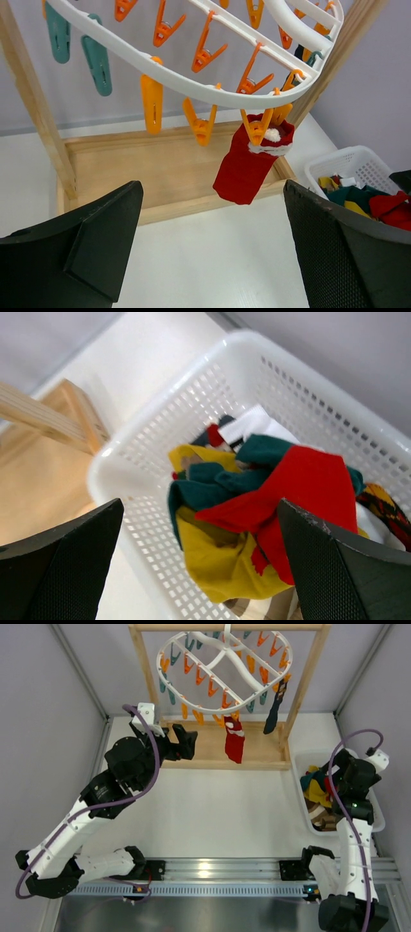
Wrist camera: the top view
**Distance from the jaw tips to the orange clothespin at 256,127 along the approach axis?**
11.6 cm

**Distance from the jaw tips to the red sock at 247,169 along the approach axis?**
15.3 cm

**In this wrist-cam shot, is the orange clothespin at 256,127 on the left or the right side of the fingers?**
Right

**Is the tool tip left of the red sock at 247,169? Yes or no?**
Yes

